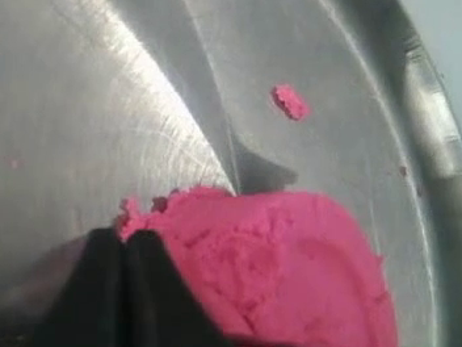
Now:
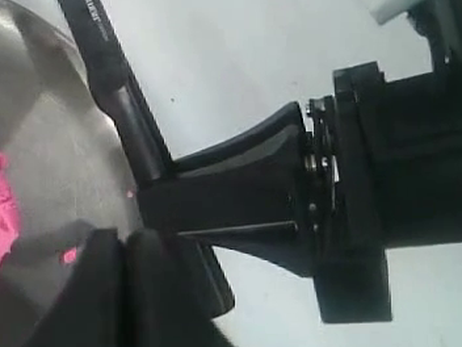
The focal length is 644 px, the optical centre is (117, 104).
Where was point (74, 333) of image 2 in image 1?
on the gripper
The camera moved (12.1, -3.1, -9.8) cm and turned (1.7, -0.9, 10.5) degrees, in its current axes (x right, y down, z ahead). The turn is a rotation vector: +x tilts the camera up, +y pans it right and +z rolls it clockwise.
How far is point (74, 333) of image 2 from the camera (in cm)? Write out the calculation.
In image 1: it moves with the camera, so can't triangulate
Depth ~ 8.1 cm
